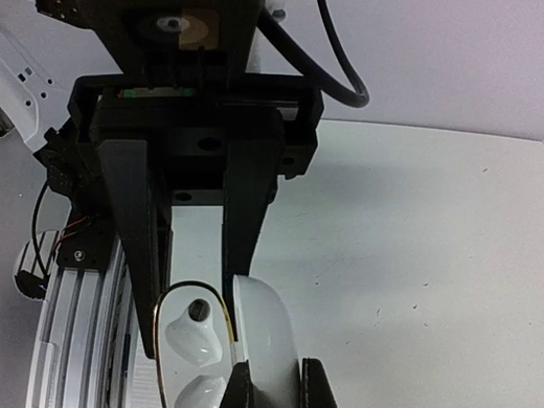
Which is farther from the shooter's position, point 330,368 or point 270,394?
point 330,368

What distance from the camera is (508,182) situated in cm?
52.4

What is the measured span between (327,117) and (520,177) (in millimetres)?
364

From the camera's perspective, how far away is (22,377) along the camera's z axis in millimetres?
316

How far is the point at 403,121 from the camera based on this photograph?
0.58m

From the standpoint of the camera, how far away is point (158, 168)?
0.13m

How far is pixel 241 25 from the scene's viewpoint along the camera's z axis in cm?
6.9

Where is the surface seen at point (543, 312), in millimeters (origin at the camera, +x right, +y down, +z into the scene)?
(380, 155, 390)

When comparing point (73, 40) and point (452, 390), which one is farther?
point (73, 40)

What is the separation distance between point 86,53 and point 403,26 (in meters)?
0.47

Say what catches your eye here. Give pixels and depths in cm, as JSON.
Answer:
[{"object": "raised lid", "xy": [269, 354], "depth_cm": 9.1}]

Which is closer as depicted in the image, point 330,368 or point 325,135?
point 330,368

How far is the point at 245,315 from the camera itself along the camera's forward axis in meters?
0.10

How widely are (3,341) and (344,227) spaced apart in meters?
0.47

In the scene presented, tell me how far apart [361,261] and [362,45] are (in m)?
0.30

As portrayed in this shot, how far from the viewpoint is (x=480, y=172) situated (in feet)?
1.75

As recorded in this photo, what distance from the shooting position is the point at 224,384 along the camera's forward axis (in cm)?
9.7

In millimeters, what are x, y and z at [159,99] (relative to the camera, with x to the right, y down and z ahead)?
(-42, -39, 126)
